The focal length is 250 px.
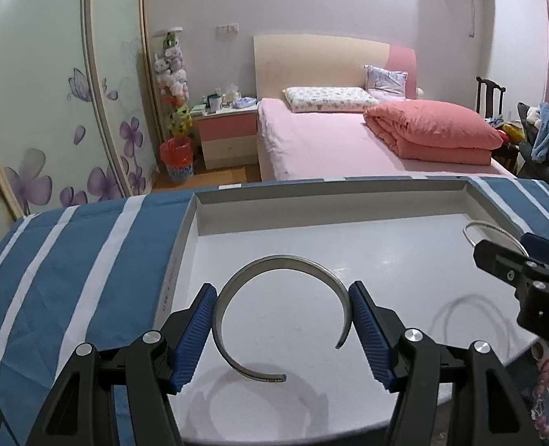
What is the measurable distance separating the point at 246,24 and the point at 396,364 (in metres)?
2.204

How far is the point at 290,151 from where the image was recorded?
3.637 feet

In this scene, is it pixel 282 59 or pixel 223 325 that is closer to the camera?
pixel 223 325

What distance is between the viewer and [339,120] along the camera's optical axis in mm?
1447

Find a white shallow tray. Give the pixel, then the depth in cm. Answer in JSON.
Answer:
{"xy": [324, 199], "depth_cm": 24.6}

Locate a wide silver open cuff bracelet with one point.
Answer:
(284, 262)

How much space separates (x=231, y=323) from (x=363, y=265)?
0.377 feet

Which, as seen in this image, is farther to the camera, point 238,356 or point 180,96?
point 180,96

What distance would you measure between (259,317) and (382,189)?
0.180 meters

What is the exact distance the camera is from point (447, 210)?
0.814ft

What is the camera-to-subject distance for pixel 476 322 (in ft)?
0.449

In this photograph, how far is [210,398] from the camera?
0.120 meters

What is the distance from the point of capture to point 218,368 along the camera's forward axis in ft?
0.447

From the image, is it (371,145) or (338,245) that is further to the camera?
(371,145)

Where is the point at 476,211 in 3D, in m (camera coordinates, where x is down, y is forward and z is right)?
(-0.014, 0.230, 0.244)

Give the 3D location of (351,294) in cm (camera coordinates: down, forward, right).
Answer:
(3.4, 11.2, 3.6)

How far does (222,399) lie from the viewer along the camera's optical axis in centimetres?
12.0

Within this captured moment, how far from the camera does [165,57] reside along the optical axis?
1.434m

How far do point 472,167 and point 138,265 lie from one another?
146.3cm

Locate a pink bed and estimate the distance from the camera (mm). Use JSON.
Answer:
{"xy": [345, 146], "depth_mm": 1145}

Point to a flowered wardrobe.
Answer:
(40,101)
